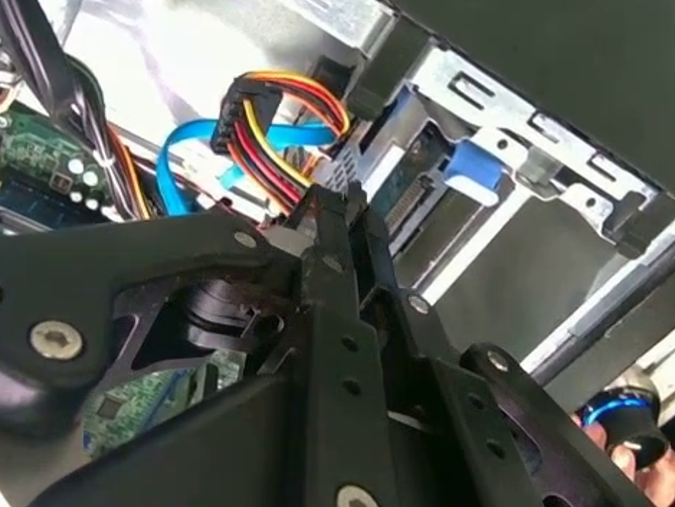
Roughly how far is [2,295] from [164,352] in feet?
0.12

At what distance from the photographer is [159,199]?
0.885ft

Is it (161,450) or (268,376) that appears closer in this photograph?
(161,450)

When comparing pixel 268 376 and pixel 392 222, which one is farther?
pixel 392 222

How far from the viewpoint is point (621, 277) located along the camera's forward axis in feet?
0.60

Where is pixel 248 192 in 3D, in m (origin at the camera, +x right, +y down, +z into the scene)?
(-0.051, -0.035, 0.324)

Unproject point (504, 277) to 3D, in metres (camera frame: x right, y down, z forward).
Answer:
(0.077, 0.011, 0.271)

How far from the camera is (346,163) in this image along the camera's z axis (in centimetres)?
22.1

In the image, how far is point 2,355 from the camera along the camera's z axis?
6.1 centimetres

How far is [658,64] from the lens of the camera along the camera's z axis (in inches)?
5.62

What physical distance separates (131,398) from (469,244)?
1.020 ft

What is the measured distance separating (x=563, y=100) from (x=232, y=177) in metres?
0.16

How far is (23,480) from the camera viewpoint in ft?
0.20

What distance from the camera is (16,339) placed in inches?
2.50

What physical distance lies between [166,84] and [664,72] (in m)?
0.24

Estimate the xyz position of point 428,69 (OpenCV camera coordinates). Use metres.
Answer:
(0.022, -0.045, 0.144)

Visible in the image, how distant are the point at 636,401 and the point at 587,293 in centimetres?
28.9

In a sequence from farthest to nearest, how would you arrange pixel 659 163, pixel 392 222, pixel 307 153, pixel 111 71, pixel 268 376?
pixel 111 71 → pixel 307 153 → pixel 392 222 → pixel 659 163 → pixel 268 376

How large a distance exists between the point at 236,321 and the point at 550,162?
0.378 ft

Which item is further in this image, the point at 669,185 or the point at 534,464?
the point at 669,185

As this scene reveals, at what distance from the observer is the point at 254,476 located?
68 mm

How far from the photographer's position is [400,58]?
142 mm

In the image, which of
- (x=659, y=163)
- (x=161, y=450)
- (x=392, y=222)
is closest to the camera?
(x=161, y=450)
